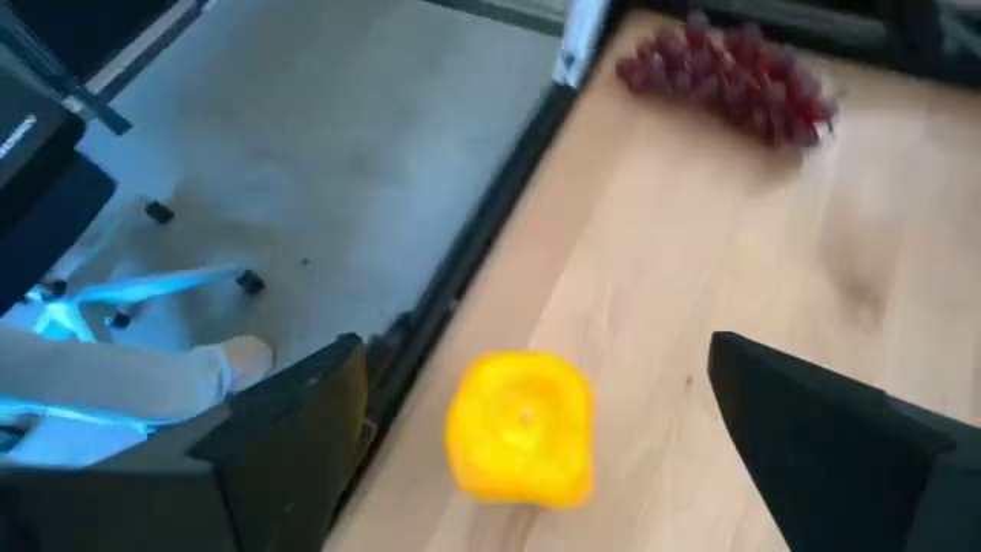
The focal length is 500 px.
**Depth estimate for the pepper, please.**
216 mm.

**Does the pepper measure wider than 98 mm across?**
No.

